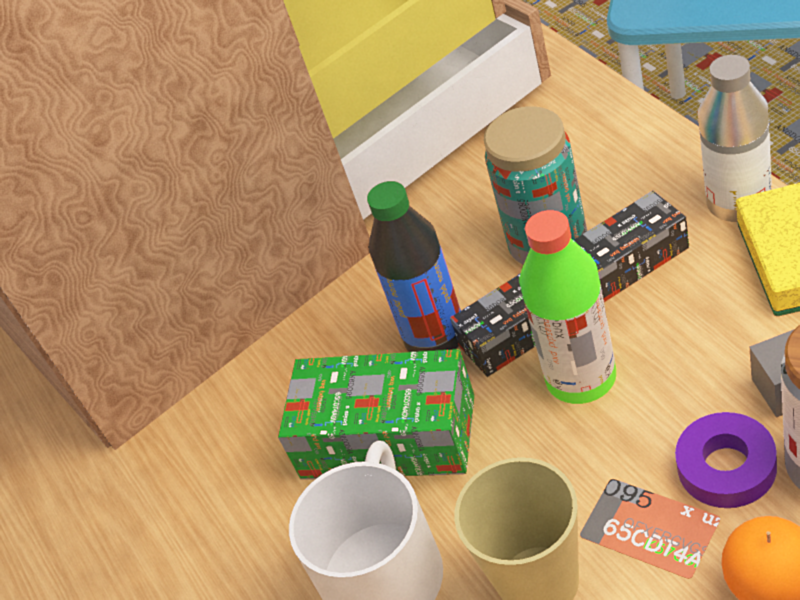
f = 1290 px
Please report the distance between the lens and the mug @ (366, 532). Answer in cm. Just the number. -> 97.0
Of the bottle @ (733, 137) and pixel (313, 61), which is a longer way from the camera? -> pixel (313, 61)
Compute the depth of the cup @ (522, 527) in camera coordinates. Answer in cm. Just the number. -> 91.2
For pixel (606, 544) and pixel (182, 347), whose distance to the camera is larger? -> pixel (182, 347)
